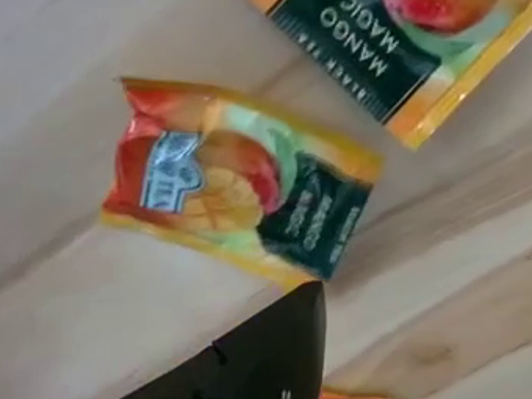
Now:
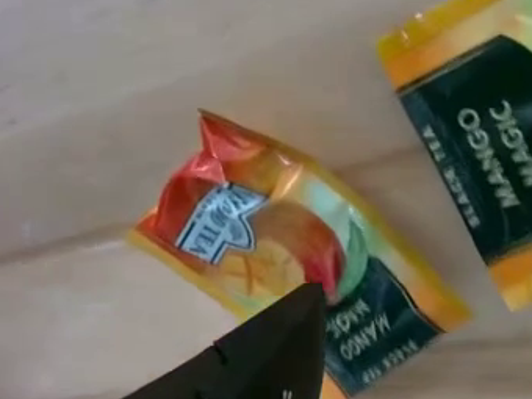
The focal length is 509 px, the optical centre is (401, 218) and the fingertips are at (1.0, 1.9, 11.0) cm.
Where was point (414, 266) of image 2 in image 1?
[331, 143]
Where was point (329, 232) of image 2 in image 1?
[257, 144]
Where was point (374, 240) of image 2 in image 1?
[293, 134]
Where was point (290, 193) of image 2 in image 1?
[216, 123]
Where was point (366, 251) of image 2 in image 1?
[291, 147]
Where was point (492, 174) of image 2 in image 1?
[360, 52]
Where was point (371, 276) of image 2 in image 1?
[303, 166]
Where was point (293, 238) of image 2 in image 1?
[232, 160]
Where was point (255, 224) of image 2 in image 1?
[199, 159]
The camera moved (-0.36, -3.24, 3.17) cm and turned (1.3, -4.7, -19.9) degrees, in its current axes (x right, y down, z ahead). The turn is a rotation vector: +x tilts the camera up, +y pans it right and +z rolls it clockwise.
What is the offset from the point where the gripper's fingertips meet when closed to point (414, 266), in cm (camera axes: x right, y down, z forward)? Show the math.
Match in image 1: (331, 143)
Lens distortion: small
Corrected for the turn = (331, 143) rotated by (-1.3, 4.7, 19.9) degrees = (400, 143)
Shift in y = 143 − 266 = -123 px
Pixels from centre = 143 − 218 = -75 px
Depth = (focal length × move down − pixels from centre × move ahead) / shift = (509 × (-3.24) − (-75) × 3.17) / (-123) = (-1649.16 − (-237.75)) / (-123) = -1411.41 / (-123) = 11.5 cm
Right of the camera = (x − centre x) × depth / focal length = (414 − 401) × 11.5 / 509 = 0.3 cm
Down from the camera = (y − centre y) × depth / focal length = (266 − 218) × 11.5 / 509 = 1.1 cm
Offset = (right, down, depth) − fingertips = (0.3, 1.1, 11.5) − (1.0, 1.9, 11.0) = (-0.7, -0.8, 0.5) cm
Between the fingers? maybe
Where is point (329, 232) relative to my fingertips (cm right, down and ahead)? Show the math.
Match in image 1: (257, 144)
Lens distortion: small
Corrected for the turn = (257, 144) rotated by (-1.3, 4.7, 19.9) degrees = (332, 120)
Shift in y = 120 − 232 = -112 px
Pixels from centre = 120 − 218 = -98 px
Depth = (focal length × move down − pixels from centre × move ahead) / shift = (509 × (-3.24) − (-98) × 3.17) / (-112) = (-1649.16 − (-310.66)) / (-112) = -1338.5 / (-112) = 12.0 cm
Right of the camera = (x − centre x) × depth / focal length = (329 − 401) × 12.0 / 509 = -1.7 cm
Down from the camera = (y − centre y) × depth / focal length = (232 − 218) × 12.0 / 509 = 0.3 cm
Offset = (right, down, depth) − fingertips = (-1.7, 0.3, 12.0) − (1.0, 1.9, 11.0) = (-2.7, -1.6, 1.0) cm
Between the fingers? no
